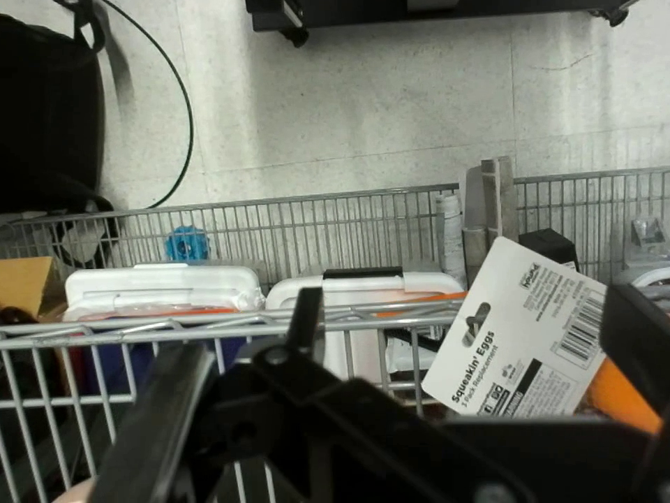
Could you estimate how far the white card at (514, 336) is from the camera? 10.5 inches
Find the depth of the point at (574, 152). 36.3 inches
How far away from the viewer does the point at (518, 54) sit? 35.5 inches
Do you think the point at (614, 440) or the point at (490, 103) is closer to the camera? the point at (614, 440)
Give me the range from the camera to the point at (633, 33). 34.1 inches
